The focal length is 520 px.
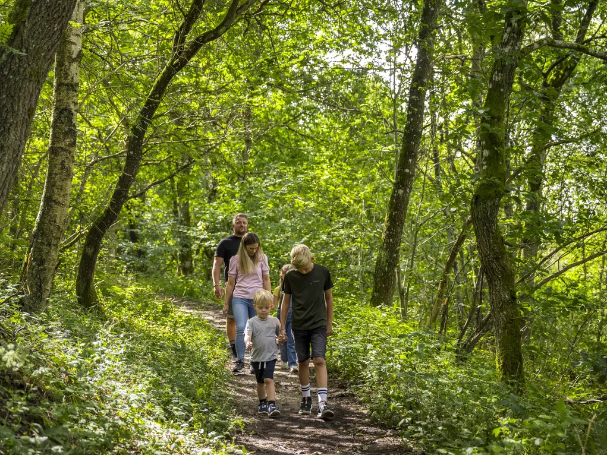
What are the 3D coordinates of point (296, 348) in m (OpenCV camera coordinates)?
(-0.09, 1.54, 6.58)

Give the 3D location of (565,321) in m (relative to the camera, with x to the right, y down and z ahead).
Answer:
(6.97, 2.51, 13.79)

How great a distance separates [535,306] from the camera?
271 inches

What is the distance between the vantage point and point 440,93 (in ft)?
36.6

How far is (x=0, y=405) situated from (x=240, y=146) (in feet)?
43.1

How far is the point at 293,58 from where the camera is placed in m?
14.4

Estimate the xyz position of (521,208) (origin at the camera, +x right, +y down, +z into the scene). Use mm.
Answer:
(4497, -387, 10716)

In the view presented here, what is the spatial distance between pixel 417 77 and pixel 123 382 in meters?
8.32

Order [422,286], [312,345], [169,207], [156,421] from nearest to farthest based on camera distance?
[156,421] → [312,345] → [422,286] → [169,207]

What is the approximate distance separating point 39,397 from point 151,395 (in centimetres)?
136

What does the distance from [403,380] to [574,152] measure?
25.0ft

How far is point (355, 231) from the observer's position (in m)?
15.0

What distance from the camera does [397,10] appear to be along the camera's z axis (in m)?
11.3

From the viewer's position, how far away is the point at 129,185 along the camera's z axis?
30.1ft

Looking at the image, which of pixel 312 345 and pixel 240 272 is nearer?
pixel 312 345

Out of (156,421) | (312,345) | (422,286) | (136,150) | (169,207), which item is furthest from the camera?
(169,207)

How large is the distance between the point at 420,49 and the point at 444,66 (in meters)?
1.11

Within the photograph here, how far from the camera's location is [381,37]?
1198cm

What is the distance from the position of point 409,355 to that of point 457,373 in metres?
0.66

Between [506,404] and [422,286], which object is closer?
[506,404]

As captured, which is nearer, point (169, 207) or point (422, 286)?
point (422, 286)

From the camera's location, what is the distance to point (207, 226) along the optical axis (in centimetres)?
2210

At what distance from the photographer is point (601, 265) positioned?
17885 millimetres
